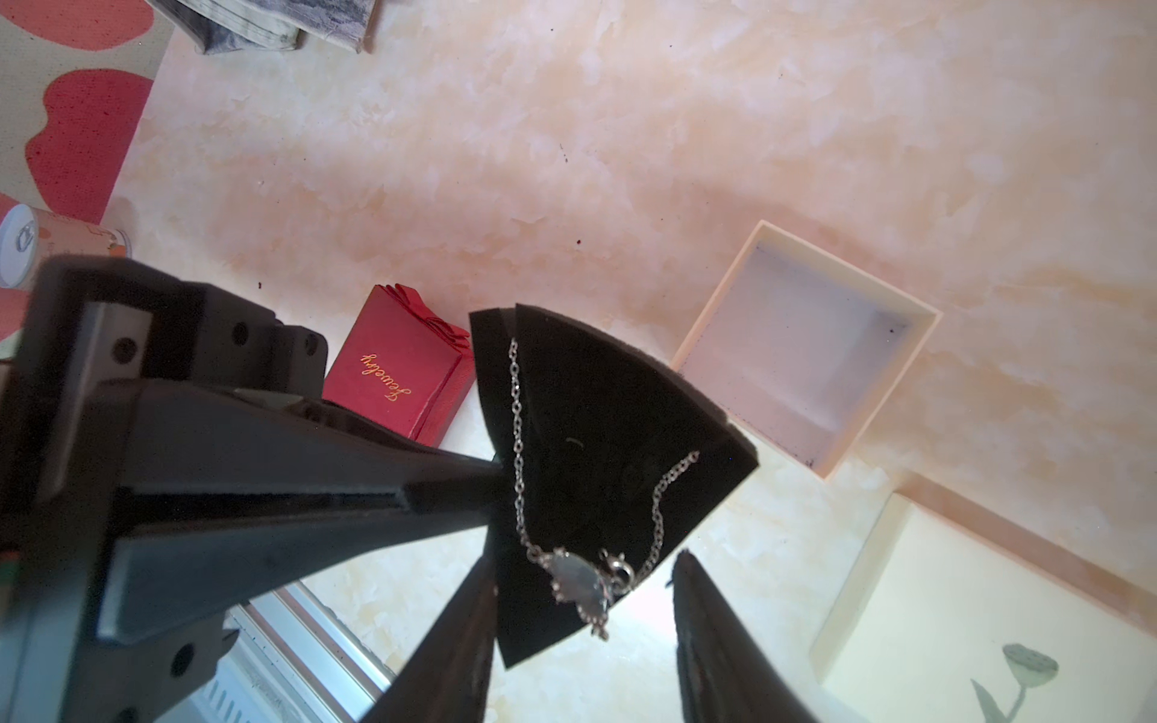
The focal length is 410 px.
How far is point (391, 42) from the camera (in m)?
0.335
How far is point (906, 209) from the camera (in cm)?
20.6
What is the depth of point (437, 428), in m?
0.257
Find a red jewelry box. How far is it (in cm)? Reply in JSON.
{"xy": [399, 378], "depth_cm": 25.0}
